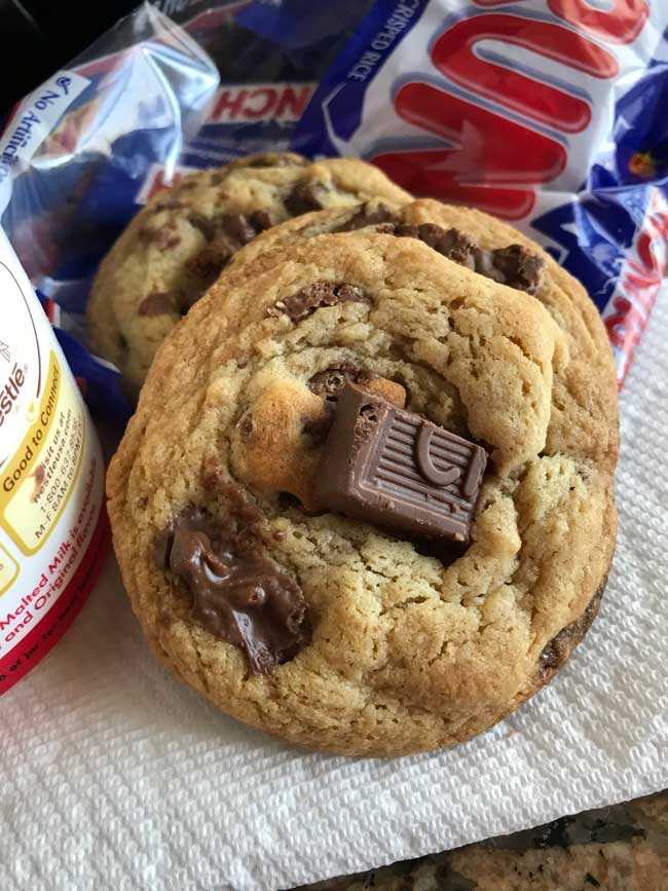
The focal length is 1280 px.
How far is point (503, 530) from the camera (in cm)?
20.3
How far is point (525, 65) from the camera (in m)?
0.252
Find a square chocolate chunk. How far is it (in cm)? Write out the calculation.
Position in the image: (398, 469)
Edge pixels: (330, 432), (474, 508)
Size in pixels = √((474 − 330)² + (508 − 432)²) = 163 px
Physical size ≈ 2.5 cm
Depth = focal length × physical size / size in pixels = 1280 × 2.5 / 163 = 19.6 cm
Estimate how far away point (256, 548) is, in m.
0.202
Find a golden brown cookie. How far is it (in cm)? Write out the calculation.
Position in the image: (346, 577)
Edge pixels: (248, 720), (507, 227)
Size in pixels = √((507 − 248)² + (720 − 227)²) = 557 px
Physical size ≈ 8.9 cm
Depth = focal length × physical size / size in pixels = 1280 × 8.9 / 557 = 20.5 cm
